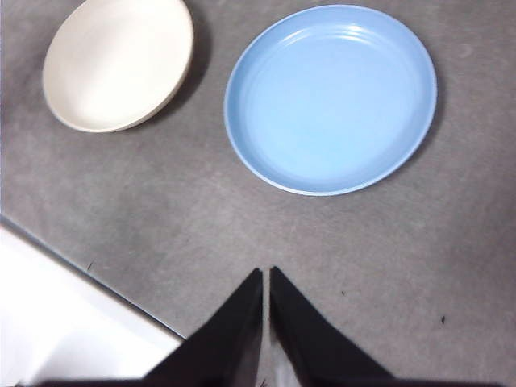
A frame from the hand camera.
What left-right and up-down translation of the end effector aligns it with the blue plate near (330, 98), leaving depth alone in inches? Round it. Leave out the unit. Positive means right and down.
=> [+3, -1]
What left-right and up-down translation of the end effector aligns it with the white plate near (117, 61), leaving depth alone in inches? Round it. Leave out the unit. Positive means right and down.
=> [-7, -2]
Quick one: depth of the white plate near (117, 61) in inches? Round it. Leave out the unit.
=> 18
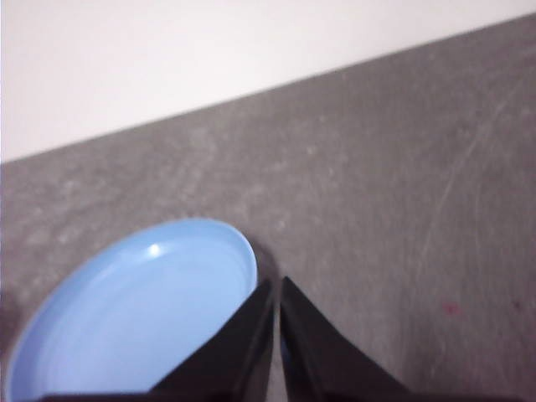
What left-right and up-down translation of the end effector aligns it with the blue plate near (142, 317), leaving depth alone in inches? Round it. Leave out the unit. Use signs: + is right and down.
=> [-4, +5]
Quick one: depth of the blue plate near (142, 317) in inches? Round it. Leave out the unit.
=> 12
